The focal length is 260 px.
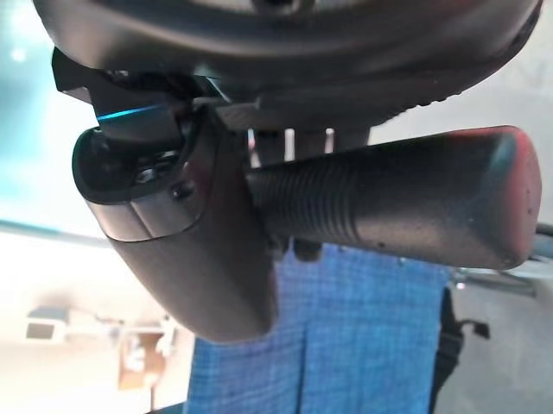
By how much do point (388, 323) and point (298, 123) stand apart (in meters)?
0.288

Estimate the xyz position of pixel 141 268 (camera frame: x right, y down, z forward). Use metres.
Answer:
(-0.033, 0.013, 0.064)

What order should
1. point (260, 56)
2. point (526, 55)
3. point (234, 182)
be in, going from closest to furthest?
point (260, 56) < point (234, 182) < point (526, 55)

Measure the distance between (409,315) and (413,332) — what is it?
2.1cm

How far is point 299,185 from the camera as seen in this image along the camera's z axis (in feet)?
0.249

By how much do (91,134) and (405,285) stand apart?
35.8cm

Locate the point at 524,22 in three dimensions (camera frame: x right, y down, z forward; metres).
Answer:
(0.043, -0.033, 0.043)

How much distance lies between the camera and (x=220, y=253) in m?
0.065

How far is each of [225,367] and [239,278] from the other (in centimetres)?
12.5

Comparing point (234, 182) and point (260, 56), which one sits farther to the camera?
point (234, 182)

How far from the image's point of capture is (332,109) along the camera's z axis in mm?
64

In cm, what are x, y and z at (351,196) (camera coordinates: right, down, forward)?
(1.9, -0.5, 6.6)

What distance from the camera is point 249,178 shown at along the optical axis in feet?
0.293

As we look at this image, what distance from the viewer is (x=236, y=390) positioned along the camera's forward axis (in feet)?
0.554

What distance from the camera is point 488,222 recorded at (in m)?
0.052

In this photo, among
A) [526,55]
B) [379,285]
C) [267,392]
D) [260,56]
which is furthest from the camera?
[526,55]

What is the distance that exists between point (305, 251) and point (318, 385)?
0.471 feet

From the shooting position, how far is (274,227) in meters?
0.084

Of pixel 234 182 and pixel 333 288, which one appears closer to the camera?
pixel 234 182

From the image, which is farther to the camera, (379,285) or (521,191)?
(379,285)

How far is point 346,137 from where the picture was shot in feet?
0.395

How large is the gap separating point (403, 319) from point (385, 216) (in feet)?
1.022

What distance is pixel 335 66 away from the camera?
0.154 ft
